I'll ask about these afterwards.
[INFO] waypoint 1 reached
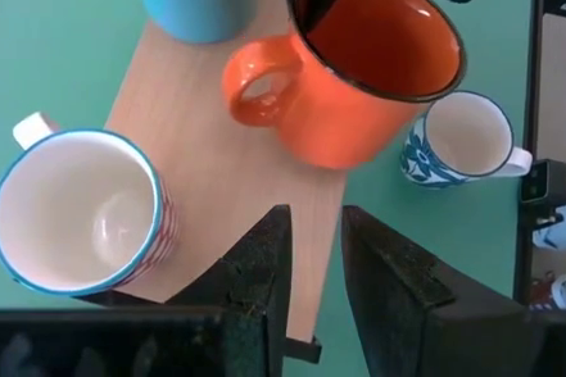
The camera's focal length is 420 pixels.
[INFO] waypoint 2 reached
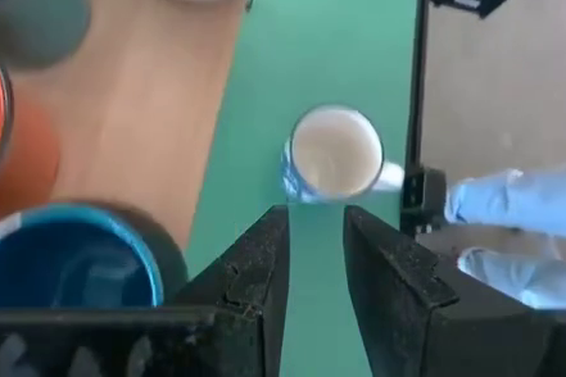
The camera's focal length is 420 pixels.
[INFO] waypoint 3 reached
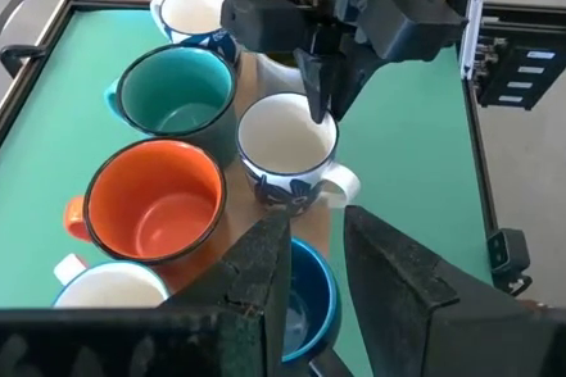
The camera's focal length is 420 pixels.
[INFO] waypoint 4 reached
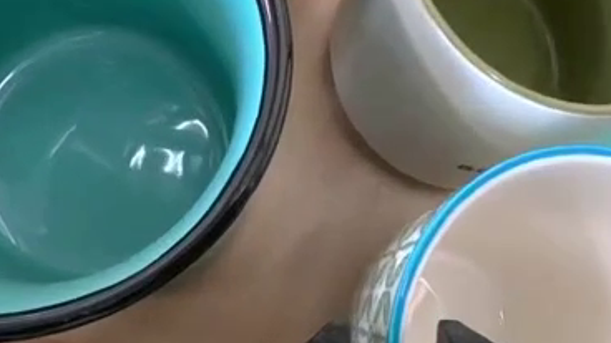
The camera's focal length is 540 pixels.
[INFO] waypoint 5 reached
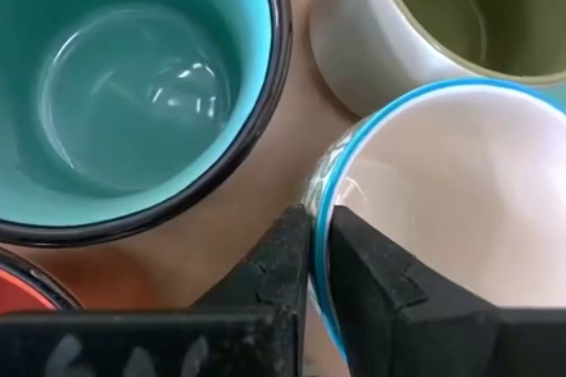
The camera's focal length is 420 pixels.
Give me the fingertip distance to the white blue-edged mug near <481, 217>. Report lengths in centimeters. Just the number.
6.8
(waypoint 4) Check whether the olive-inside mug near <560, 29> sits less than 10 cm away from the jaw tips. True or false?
false
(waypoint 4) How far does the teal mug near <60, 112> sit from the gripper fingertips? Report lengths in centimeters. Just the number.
14.5
